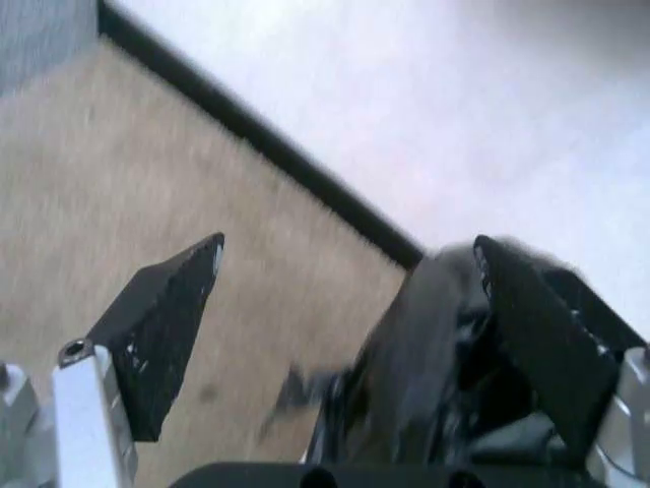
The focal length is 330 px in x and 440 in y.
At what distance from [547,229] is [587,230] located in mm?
47

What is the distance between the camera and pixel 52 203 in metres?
0.392

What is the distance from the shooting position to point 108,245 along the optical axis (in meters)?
0.401

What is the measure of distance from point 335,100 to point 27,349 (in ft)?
1.407

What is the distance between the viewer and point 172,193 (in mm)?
472

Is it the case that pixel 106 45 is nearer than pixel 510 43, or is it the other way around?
pixel 510 43

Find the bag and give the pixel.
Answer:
(412, 341)

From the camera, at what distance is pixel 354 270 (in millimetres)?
565

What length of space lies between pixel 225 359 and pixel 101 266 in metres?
0.169

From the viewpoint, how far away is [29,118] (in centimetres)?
42.7

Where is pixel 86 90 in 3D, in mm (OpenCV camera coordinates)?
(-353, -174, 483)

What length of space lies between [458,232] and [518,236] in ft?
0.287

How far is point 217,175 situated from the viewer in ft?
1.712

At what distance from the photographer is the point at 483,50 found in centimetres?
40.1

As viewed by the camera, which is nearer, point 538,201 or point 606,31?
point 606,31

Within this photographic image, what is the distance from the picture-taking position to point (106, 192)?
0.429 meters

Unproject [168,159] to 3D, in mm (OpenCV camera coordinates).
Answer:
(-235, -100, 494)

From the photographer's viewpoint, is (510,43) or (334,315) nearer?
(510,43)
